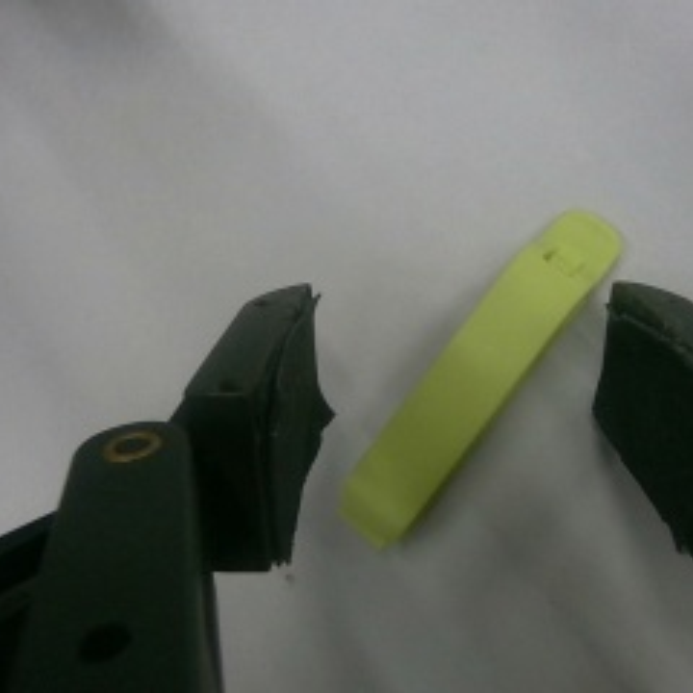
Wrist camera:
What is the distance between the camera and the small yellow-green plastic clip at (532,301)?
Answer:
10.1 cm.
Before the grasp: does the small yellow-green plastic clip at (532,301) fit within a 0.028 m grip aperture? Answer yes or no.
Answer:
Yes.
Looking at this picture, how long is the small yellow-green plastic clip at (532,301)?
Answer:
6.7 cm.
